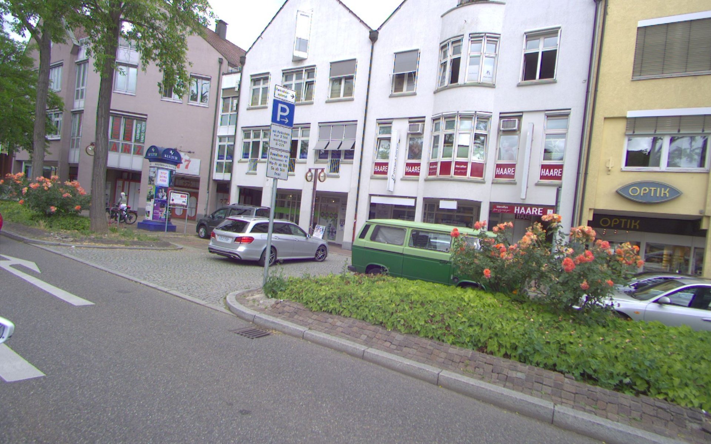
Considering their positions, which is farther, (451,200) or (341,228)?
(341,228)

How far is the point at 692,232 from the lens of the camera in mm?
14738

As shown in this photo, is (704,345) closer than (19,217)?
Yes

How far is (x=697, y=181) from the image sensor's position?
13.0 m

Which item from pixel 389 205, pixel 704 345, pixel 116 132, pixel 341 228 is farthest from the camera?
pixel 116 132

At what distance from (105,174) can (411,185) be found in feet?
42.0

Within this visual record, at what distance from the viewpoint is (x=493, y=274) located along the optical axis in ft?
19.4

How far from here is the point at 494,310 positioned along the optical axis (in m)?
5.35

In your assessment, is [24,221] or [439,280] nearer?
[439,280]

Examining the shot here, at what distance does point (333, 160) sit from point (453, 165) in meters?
7.66

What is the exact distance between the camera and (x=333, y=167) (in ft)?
73.8

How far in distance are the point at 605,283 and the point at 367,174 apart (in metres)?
15.8

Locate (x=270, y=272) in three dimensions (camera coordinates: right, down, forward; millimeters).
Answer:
(-2543, 1140, 10687)

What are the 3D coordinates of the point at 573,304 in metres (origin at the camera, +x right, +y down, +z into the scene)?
(2.84, 0.92, 4.80)

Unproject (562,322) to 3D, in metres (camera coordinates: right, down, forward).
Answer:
(2.72, 1.15, 4.85)

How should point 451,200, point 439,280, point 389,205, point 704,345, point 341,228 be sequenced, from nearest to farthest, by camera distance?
point 704,345
point 439,280
point 451,200
point 389,205
point 341,228

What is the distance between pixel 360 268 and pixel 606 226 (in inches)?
500

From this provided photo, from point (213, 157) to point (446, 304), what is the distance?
26.4 m

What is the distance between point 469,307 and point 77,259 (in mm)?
8773

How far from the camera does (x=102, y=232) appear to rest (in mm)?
12492

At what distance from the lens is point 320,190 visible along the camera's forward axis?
69.8ft

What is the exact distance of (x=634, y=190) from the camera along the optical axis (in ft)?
45.0

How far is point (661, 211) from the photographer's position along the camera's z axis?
529 inches
